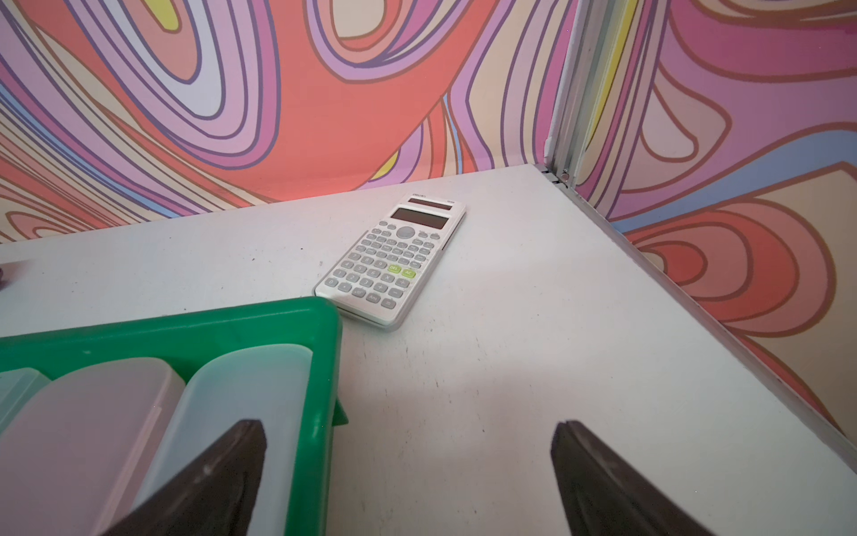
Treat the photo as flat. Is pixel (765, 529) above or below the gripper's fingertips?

Below.

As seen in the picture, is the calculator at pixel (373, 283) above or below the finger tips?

Above.

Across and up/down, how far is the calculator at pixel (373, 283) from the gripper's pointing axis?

Left 4 centimetres; down 4 centimetres.

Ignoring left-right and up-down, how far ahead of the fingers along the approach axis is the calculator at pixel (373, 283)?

16 centimetres.

